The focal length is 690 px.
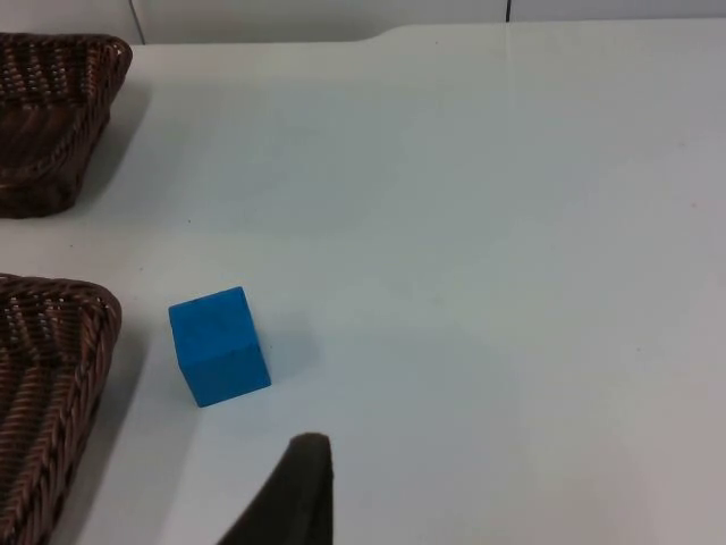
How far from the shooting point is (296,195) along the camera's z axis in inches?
22.40

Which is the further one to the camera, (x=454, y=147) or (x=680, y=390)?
(x=454, y=147)

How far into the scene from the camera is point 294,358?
0.47 metres

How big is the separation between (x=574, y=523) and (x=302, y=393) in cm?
17.9

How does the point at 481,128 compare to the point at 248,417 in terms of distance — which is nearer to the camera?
the point at 248,417

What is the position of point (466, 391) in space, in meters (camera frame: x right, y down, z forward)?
(0.067, 0.063, 0.439)

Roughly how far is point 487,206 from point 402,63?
218 millimetres

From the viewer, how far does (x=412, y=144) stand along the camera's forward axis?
60.2cm

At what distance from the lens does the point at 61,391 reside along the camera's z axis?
448mm

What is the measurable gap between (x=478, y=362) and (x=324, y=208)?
7.40 inches

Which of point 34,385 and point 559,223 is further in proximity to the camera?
point 559,223

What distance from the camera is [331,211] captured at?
0.55 metres

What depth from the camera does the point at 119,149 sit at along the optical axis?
0.62 m

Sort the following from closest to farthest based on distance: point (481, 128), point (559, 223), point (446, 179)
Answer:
point (559, 223)
point (446, 179)
point (481, 128)

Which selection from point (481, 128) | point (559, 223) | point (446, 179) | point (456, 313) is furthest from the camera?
point (481, 128)

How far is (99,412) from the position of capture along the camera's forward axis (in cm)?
44.8

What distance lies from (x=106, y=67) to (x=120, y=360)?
0.28 m

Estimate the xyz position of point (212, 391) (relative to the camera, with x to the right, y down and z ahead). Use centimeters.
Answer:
(-9.4, 6.3, 43.6)

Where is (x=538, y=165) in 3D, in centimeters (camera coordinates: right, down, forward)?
(14.6, -10.5, 57.4)

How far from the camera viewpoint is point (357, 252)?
52.3cm

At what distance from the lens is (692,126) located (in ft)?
1.94

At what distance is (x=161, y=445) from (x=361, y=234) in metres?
0.21

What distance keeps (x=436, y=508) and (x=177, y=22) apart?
1.952 ft
